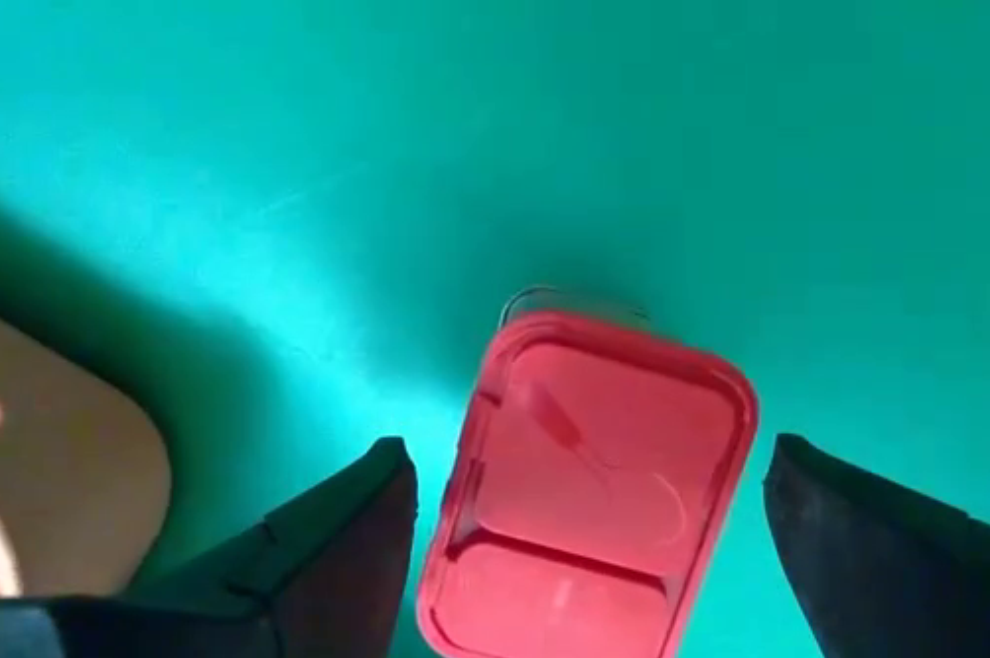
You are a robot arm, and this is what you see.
[request] Give me the side offset to the red square spice tin near column 584, row 501, measured from the fingertips. Answer in cm. Answer in a sentence.
[reply] Taken left-right from the claw, the red square spice tin near column 584, row 501 is located 0.1 cm left.
[request] vertical offset of the red square spice tin near column 584, row 501 from the tool axis in the gripper's frame? Answer in cm. Answer in a sentence.
[reply] In the tool frame, the up-or-down offset from the tool line to the red square spice tin near column 584, row 501 is 0.3 cm down.
